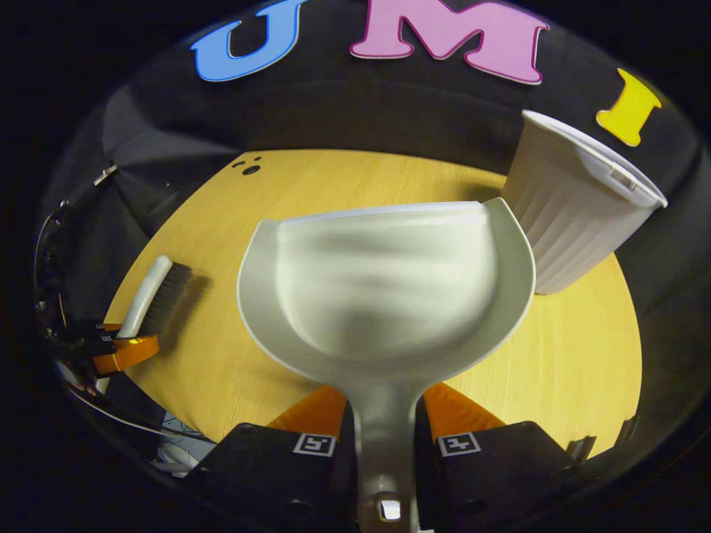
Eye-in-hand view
Depth of the surface at [568, 289] from the viewer? Give it in mm. Just the number.
260
Which of the surface at [442, 352] and the surface at [292, 261] is the camera farther from?
surface at [292, 261]
How far back from the lens is the surface at [509, 311]? Give it in mm. Just the number.
118
What distance is there between the surface at [509, 311] and the surface at [367, 172]? Give it in mm. Just the number.
429
How much extra depth does the surface at [367, 172] have over the surface at [206, 252]? Give it in mm. Just the number.
109
From this vantage point, how far off is the surface at [341, 363]? Give it in mm. Just the number.
142
